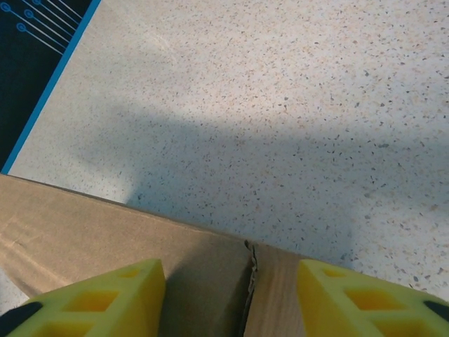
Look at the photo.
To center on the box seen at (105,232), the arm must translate left.
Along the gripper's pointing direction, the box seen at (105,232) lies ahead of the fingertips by 3.6 cm.
